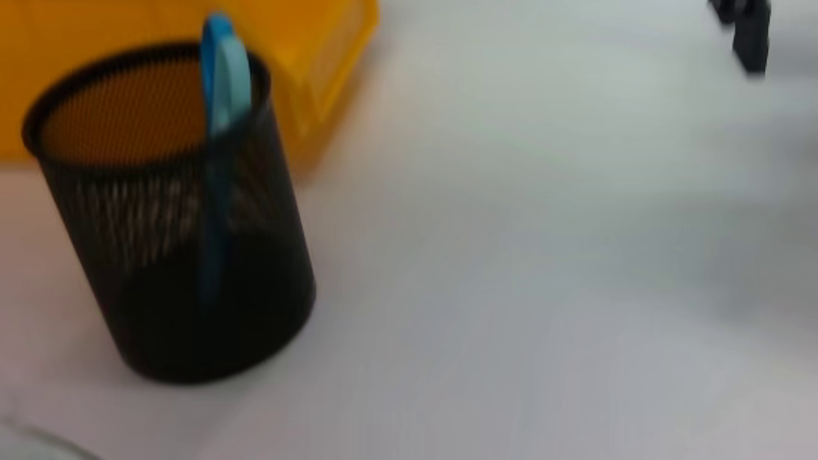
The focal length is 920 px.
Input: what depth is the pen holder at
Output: 29.0 centimetres
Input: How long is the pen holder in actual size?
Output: 12.6 centimetres
